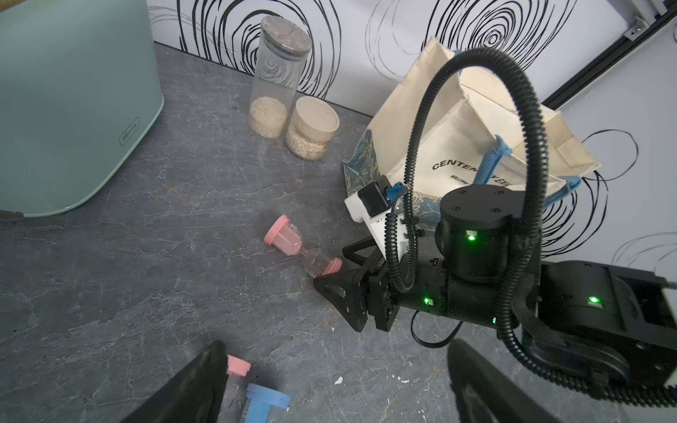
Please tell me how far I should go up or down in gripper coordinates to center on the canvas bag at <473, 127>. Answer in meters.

0.049m up.

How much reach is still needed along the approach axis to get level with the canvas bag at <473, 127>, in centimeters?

21.8cm.

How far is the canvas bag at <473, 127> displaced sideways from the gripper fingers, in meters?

0.156m to the right.

